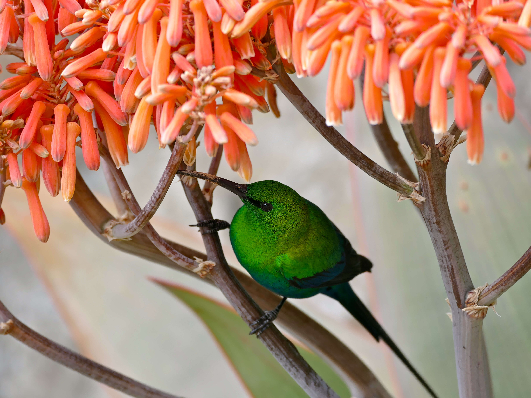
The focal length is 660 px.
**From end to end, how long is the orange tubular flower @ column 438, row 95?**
33 mm

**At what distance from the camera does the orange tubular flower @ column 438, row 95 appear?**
254 mm

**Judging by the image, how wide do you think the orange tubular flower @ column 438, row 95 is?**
6 mm

